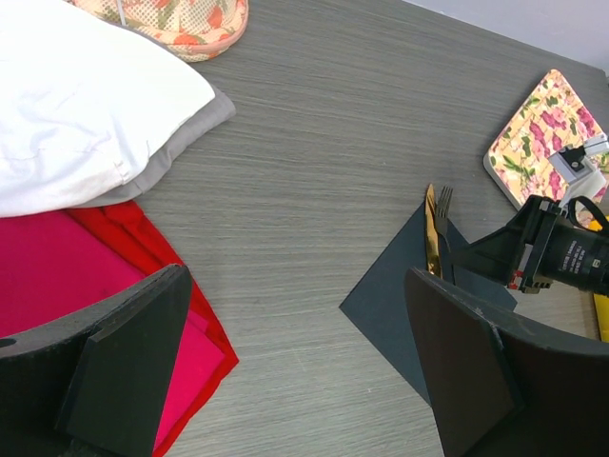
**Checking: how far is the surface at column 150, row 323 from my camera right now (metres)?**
0.111 m.

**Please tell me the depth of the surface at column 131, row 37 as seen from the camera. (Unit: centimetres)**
33.6 cm.

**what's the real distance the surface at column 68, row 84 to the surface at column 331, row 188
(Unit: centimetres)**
26.7 cm.

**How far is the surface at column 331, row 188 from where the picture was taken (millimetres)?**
428 mm.

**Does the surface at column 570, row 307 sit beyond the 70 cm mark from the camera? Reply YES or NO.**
NO.

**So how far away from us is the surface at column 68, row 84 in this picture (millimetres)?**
303 mm.

